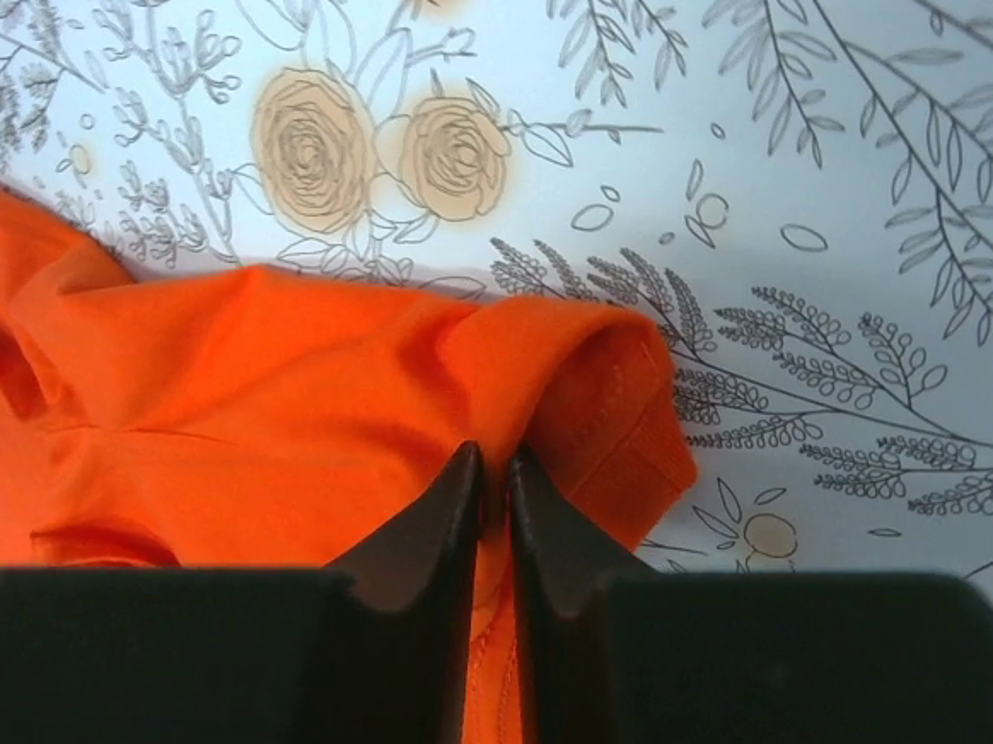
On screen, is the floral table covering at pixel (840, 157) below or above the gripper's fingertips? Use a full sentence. The floral table covering at pixel (840, 157) appears above the gripper's fingertips in the picture.
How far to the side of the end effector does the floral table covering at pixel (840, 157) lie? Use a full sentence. Measured sideways from the fingers, the position of the floral table covering at pixel (840, 157) is 6 cm to the right.
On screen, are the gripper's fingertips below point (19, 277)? Yes.
